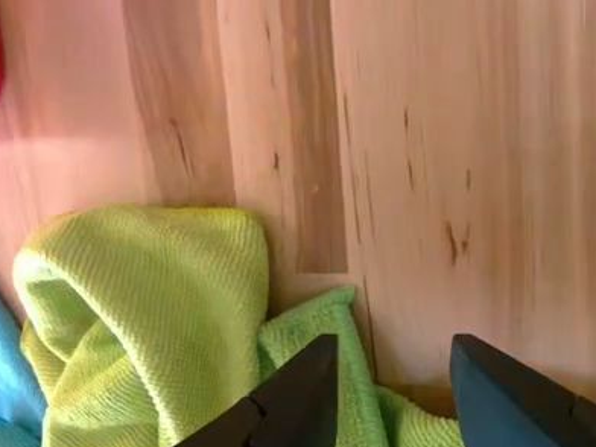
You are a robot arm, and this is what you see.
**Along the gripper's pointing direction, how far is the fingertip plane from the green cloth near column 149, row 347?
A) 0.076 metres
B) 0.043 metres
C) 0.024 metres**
B

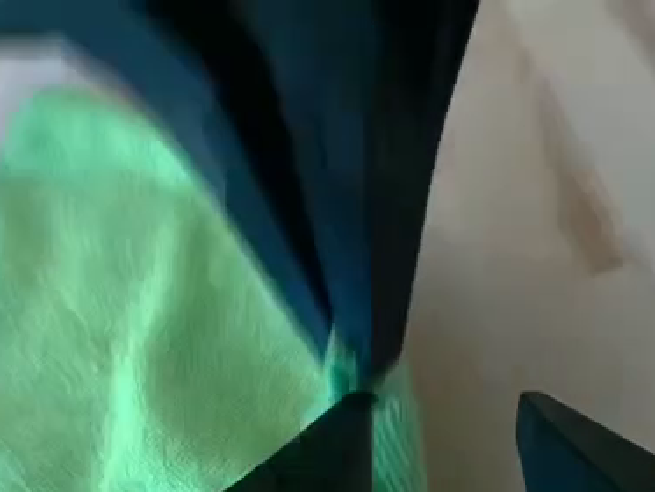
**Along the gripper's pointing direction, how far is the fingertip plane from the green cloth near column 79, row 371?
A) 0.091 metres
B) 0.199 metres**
A

